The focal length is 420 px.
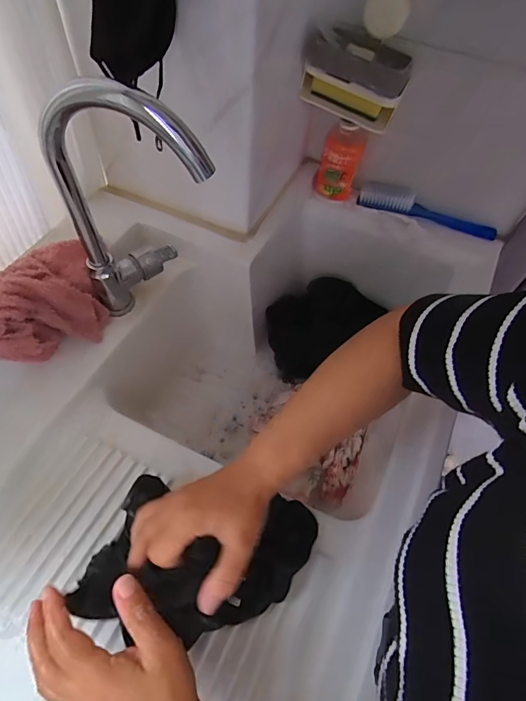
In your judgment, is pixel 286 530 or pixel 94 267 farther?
pixel 94 267

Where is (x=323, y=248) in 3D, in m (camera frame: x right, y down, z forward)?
(0.106, -0.177, 0.723)

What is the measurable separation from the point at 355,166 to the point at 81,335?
1.611ft

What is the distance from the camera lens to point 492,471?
0.294 meters

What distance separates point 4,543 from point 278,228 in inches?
23.17

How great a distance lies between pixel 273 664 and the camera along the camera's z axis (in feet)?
1.265

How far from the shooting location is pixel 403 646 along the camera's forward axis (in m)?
0.266

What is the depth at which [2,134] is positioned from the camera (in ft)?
1.649

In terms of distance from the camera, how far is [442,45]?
50.9cm

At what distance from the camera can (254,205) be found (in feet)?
2.333

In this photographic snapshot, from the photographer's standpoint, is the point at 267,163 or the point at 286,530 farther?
the point at 267,163

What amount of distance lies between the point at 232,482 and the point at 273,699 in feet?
0.663

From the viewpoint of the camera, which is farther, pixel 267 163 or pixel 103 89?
pixel 267 163

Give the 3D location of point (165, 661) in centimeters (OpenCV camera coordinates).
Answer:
(-7.0, 22.3, 29.7)

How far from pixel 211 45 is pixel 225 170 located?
17.6cm

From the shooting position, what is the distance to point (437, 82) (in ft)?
1.807

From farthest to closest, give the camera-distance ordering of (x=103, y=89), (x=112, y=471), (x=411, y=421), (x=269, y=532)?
(x=411, y=421) → (x=112, y=471) → (x=269, y=532) → (x=103, y=89)

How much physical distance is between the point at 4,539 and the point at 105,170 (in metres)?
0.559

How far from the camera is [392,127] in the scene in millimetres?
628

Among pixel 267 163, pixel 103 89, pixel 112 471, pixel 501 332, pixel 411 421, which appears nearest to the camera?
pixel 501 332

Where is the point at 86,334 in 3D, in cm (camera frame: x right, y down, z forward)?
(-23.9, -2.2, 56.2)

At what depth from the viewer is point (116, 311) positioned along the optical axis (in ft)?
1.965

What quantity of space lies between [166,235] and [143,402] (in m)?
0.275
